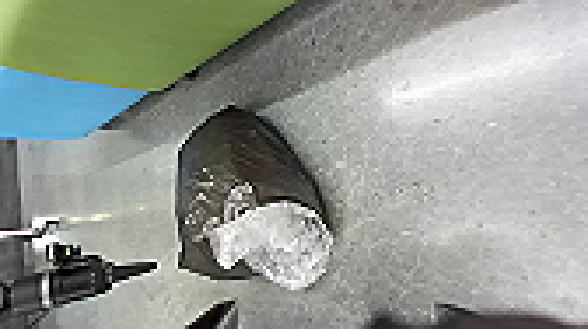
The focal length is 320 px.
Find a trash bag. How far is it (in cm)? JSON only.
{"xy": [253, 215], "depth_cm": 51.3}
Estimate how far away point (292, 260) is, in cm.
63.3
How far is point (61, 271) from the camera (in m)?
0.526
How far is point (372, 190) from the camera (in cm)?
57.3
